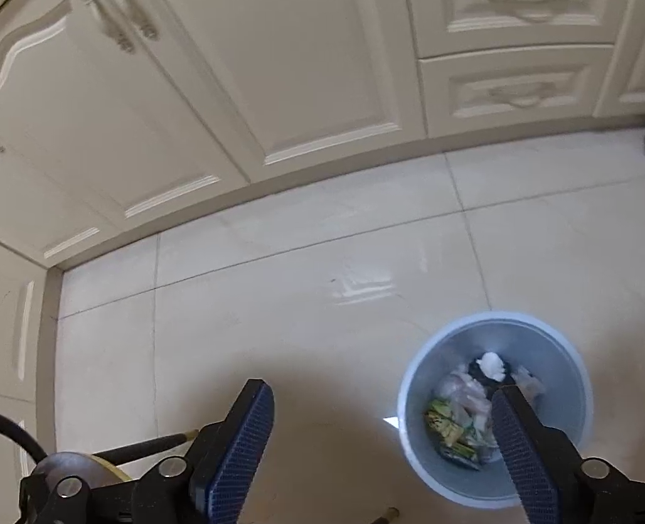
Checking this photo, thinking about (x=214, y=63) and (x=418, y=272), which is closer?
(x=214, y=63)

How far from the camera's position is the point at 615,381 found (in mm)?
531

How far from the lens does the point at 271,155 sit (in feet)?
2.271

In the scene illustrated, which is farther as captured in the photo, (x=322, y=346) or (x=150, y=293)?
(x=150, y=293)

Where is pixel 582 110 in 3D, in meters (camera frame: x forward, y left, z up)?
(0.597, -0.488, 0.308)

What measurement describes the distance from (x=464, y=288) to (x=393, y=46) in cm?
44.0

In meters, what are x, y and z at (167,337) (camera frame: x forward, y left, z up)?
(0.831, 0.356, -0.164)

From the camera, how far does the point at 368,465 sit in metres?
0.611

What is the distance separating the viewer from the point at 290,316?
30.05 inches

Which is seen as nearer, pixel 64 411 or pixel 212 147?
pixel 212 147

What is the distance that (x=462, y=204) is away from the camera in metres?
0.752

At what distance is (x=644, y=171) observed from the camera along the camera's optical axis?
0.655 m

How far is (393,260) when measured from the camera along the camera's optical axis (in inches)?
29.42

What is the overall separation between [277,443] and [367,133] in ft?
1.919

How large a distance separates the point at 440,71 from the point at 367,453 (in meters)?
0.642

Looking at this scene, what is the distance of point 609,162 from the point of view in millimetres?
690

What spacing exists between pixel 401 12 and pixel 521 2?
0.561ft
